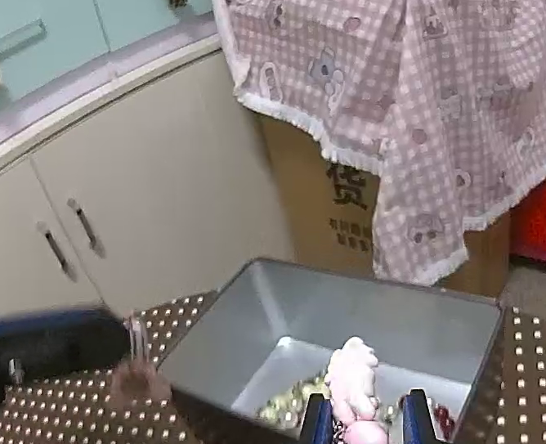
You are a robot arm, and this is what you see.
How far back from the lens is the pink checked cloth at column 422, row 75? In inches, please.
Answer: 29.3 inches
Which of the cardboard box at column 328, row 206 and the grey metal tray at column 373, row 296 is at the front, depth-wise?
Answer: the grey metal tray
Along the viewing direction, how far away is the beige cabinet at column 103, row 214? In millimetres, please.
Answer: 921 millimetres
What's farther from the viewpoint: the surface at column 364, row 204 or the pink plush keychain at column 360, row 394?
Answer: the surface at column 364, row 204
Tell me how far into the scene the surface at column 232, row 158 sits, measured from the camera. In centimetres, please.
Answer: 112.3 centimetres
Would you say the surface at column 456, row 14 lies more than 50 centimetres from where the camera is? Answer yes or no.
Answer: yes
